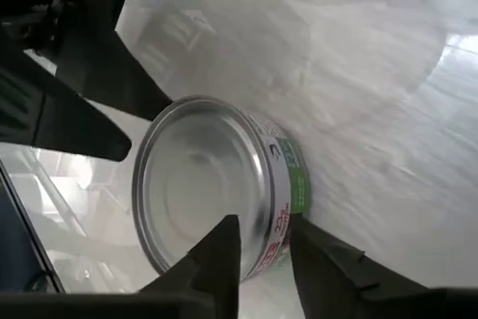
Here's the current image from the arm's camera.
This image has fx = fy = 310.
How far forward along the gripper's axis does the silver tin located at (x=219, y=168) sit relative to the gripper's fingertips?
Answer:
2.1 cm more.
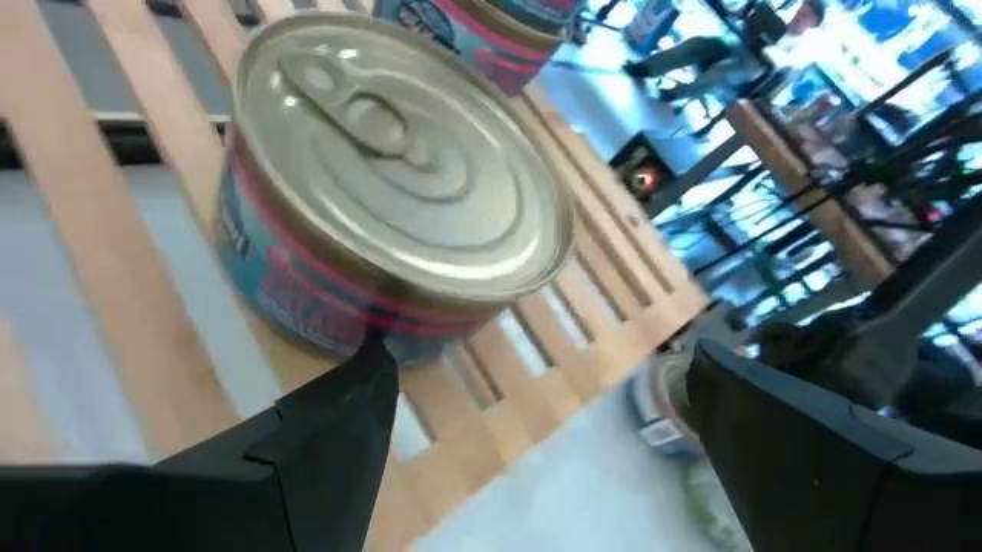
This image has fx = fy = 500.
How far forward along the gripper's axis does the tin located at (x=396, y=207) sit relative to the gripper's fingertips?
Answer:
0.8 cm more.
